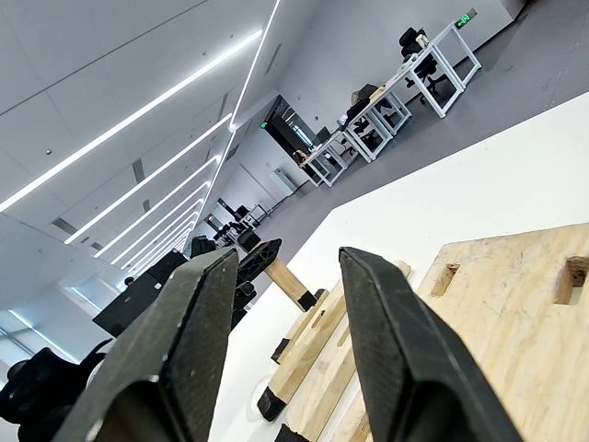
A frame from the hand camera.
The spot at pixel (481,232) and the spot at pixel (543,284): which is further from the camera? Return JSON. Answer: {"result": "spot at pixel (481,232)"}
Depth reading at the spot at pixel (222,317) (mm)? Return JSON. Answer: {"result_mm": 82}
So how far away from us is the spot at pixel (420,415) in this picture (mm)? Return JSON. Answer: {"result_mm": 56}
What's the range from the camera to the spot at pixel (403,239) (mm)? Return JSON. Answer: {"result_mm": 408}
